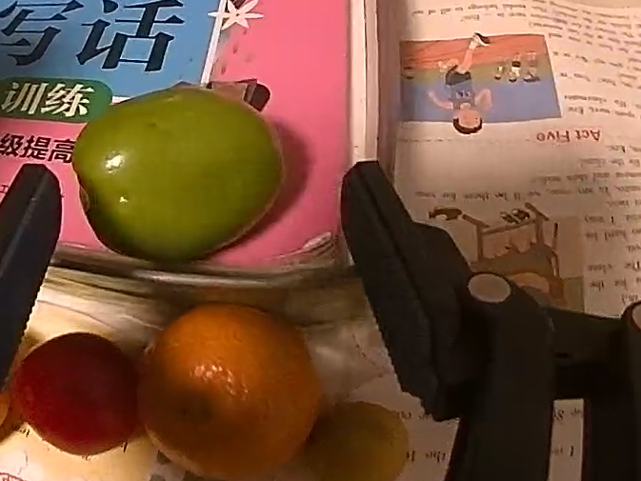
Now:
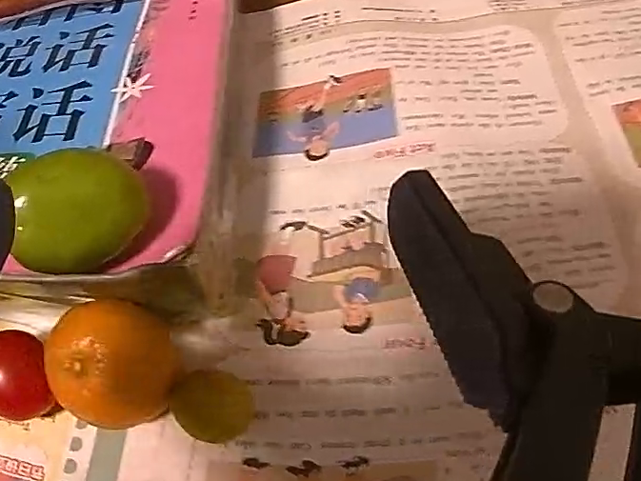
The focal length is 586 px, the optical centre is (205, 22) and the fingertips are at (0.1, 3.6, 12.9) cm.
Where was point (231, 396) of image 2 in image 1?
[393, 440]
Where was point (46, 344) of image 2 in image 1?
[147, 362]
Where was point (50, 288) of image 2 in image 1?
[153, 280]
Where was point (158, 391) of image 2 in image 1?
[297, 434]
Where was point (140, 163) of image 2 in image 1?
[252, 112]
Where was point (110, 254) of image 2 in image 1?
[230, 238]
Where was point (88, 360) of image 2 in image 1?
[212, 393]
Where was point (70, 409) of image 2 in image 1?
[169, 448]
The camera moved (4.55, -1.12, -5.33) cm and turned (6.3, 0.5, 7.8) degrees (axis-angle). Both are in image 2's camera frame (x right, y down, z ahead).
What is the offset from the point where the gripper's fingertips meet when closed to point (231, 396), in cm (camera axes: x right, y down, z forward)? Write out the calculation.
Match in image 1: (393, 440)
Lens distortion: too large to triangulate
Depth by eye ~ 14.3 cm
Right of the camera ~ 0.7 cm
Down from the camera ~ 10.7 cm
Offset = (right, down, depth) - fingertips = (0.7, 10.7, 14.3) - (0.1, 3.6, 12.9) = (0.6, 7.1, 1.4) cm
Would closing now pinch that exact spot? no
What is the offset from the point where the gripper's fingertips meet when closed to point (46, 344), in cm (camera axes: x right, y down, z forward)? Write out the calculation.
Match in image 1: (147, 362)
Lens distortion: too large to triangulate
Depth by eye ~ 15.5 cm
Right of the camera ~ -4.9 cm
Down from the camera ~ 9.8 cm
Offset = (right, down, depth) - fingertips = (-4.9, 9.8, 15.5) - (0.1, 3.6, 12.9) = (-5.0, 6.2, 2.6) cm
Would closing now pinch that exact spot? no
